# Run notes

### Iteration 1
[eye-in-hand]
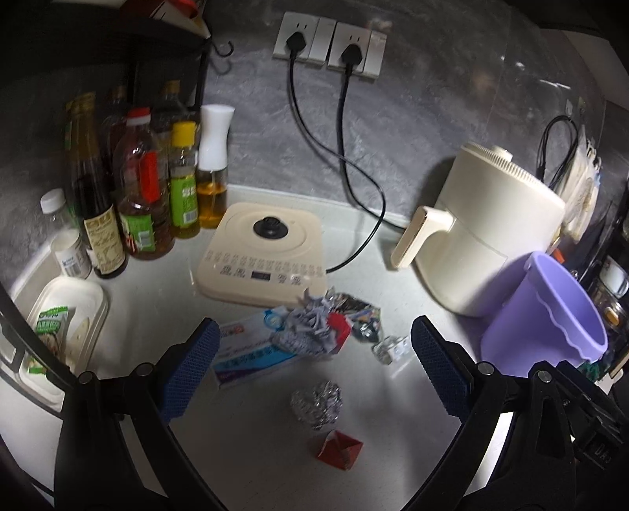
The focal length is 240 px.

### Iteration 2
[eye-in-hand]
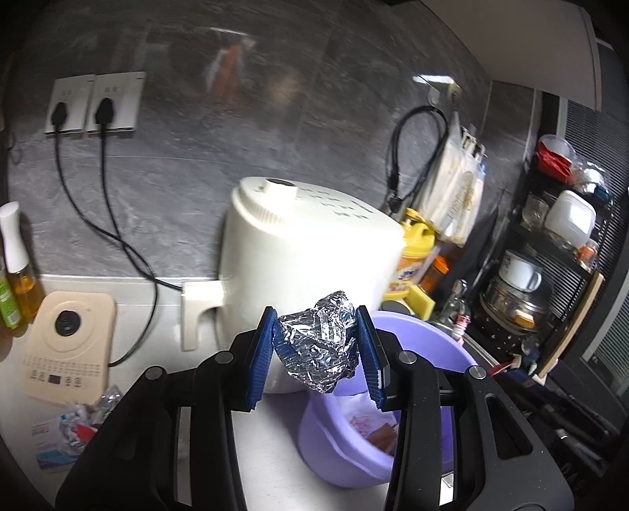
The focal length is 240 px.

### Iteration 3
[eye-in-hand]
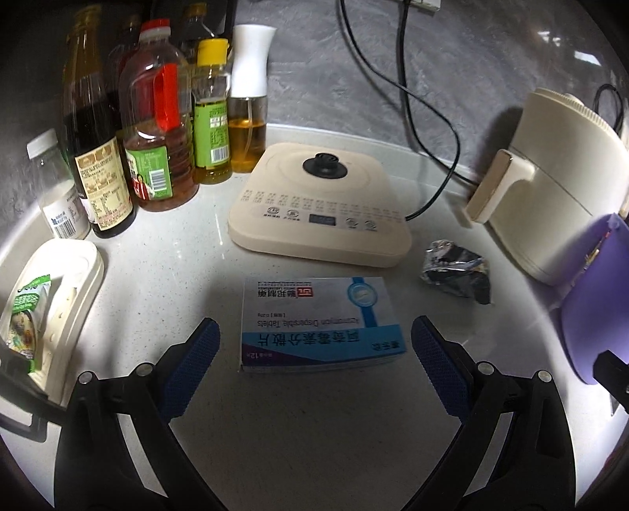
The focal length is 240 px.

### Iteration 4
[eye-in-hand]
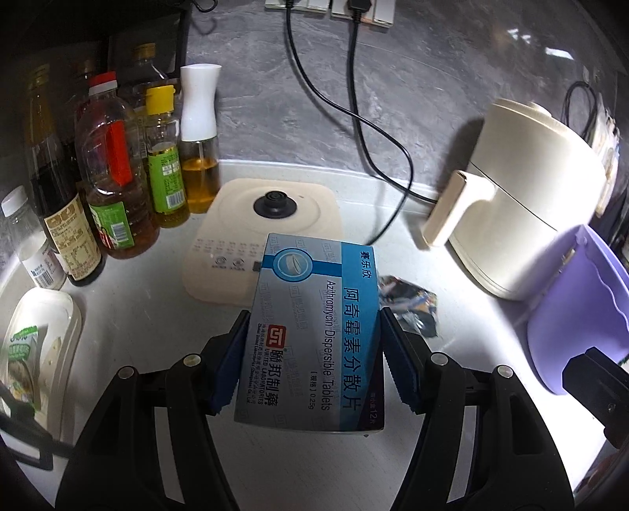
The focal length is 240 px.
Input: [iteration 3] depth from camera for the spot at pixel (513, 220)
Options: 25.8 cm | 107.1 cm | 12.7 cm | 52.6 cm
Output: 25.8 cm
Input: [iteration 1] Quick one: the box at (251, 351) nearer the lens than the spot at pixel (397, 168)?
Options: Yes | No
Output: Yes

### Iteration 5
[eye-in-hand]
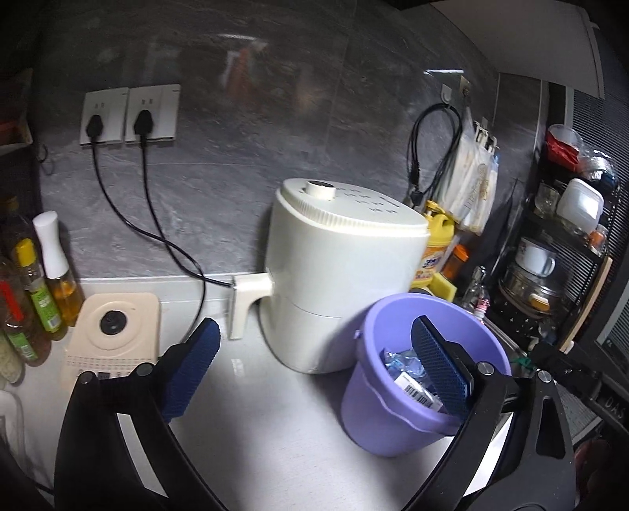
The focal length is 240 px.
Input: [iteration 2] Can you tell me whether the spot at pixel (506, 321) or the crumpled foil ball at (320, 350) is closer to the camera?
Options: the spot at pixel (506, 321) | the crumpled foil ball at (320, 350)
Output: the crumpled foil ball at (320, 350)
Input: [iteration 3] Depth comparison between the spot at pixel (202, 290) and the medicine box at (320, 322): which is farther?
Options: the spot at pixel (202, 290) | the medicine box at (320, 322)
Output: the spot at pixel (202, 290)
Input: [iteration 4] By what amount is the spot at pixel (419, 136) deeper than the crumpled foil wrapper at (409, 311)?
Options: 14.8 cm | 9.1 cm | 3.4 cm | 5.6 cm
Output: 14.8 cm
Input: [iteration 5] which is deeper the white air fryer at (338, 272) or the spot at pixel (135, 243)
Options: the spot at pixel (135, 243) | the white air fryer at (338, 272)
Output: the spot at pixel (135, 243)
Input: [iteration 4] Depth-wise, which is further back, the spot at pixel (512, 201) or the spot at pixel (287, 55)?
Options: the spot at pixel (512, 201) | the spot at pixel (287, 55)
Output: the spot at pixel (287, 55)
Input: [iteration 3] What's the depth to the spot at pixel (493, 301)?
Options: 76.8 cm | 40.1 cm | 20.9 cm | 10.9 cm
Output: 20.9 cm
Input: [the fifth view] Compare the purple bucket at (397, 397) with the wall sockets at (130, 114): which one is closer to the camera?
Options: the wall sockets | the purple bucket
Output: the purple bucket
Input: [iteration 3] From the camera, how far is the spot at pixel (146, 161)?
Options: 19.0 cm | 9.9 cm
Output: 19.0 cm
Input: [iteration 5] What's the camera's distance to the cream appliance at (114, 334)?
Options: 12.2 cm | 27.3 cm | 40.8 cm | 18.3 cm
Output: 27.3 cm
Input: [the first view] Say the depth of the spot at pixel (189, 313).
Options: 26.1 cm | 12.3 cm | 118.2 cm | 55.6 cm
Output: 26.1 cm
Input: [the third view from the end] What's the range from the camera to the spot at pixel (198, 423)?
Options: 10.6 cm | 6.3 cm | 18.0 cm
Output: 10.6 cm
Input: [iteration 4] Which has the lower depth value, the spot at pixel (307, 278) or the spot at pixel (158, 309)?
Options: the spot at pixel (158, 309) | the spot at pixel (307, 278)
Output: the spot at pixel (307, 278)
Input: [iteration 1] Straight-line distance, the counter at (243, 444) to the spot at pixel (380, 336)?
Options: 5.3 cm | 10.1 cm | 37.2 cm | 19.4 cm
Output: 19.4 cm
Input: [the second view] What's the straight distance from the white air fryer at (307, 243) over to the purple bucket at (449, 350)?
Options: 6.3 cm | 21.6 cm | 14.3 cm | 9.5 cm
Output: 21.6 cm
